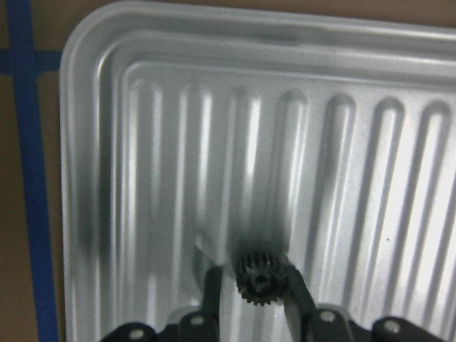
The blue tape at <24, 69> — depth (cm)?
13.4 cm
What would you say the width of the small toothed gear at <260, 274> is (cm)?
2.1 cm
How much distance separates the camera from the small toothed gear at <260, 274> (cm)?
14.1 cm
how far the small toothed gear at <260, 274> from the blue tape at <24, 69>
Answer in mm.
129 mm
